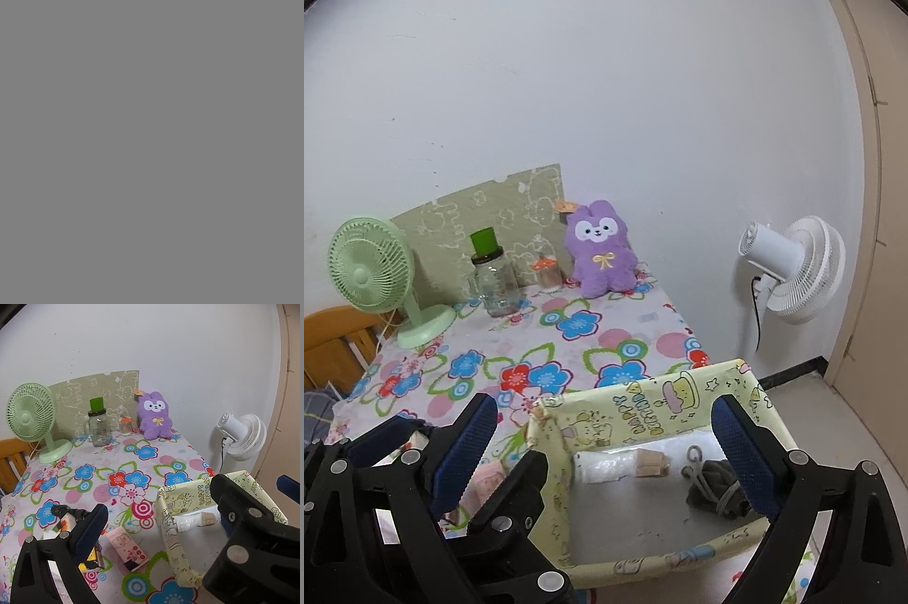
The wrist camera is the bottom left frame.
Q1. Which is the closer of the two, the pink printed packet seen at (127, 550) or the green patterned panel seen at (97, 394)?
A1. The pink printed packet.

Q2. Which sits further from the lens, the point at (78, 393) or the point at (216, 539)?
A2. The point at (78, 393).

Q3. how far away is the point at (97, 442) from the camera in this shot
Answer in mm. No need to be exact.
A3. 526 millimetres.

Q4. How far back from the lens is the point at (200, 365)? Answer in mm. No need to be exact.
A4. 585 millimetres.

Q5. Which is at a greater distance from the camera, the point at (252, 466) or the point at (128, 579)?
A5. The point at (252, 466).

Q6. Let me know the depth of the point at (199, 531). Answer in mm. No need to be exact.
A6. 232 millimetres.

